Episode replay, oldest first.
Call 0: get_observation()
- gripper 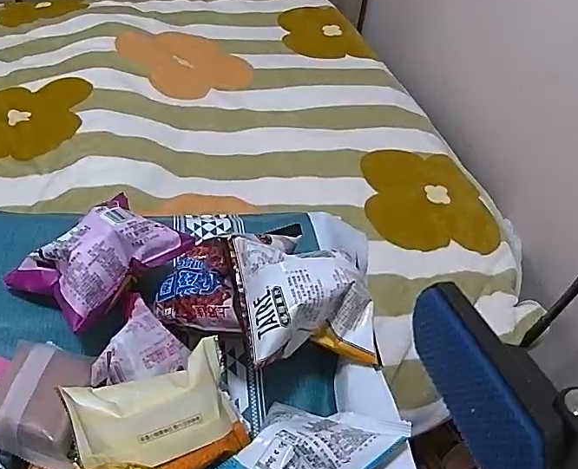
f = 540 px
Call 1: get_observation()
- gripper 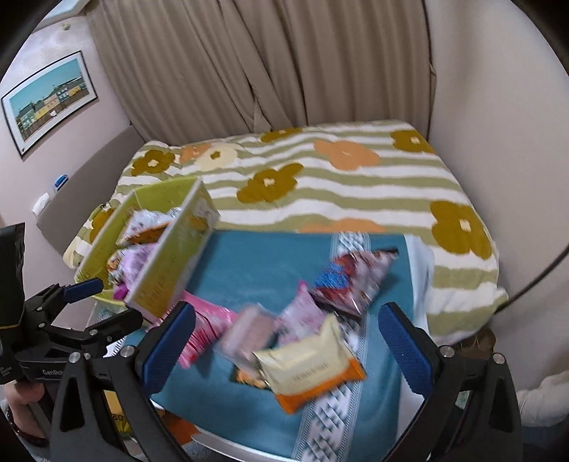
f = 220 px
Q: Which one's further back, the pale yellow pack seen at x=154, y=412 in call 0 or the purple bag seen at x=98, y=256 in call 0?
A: The purple bag
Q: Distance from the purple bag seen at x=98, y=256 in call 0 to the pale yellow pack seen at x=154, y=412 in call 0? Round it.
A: 0.13m
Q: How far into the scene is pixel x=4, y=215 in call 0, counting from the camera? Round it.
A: 0.49m
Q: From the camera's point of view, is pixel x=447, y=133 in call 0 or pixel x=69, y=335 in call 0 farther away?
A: Pixel x=447, y=133 in call 0
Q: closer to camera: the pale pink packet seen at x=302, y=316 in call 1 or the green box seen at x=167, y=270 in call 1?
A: The pale pink packet
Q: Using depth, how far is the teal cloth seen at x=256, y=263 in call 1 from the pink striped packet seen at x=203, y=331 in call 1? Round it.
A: 0.16m
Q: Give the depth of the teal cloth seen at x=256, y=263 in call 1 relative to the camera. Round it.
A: 0.40m
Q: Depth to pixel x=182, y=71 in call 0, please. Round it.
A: 1.02m
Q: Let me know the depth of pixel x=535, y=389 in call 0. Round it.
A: 0.09m
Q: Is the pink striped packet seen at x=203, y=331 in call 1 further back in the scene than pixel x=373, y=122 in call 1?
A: No
